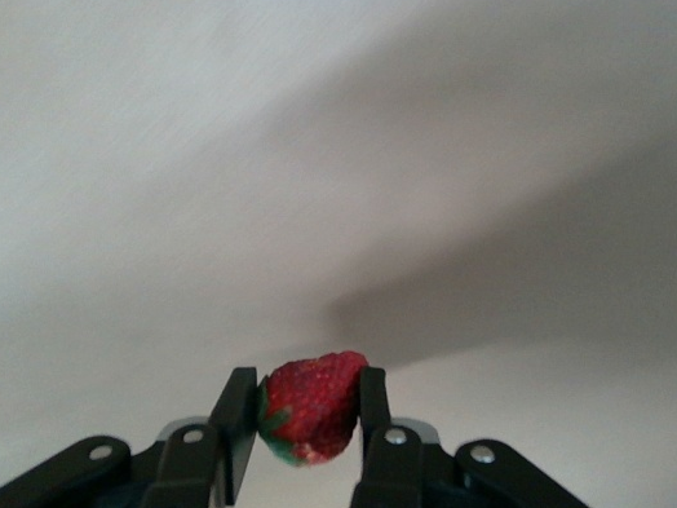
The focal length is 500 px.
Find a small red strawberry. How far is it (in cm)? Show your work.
Pixel: (309, 397)
Edges: (310, 464), (314, 359)
Apparent size = √((314 − 310)² + (464 − 359)²) = 105 px
True size ≈ 2.9 cm
Depth = focal length × true size ÷ apparent size = 500 × 2.9 ÷ 105 = 13.8 cm
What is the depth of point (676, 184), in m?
0.168
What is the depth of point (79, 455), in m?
0.107
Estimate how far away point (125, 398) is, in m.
0.226
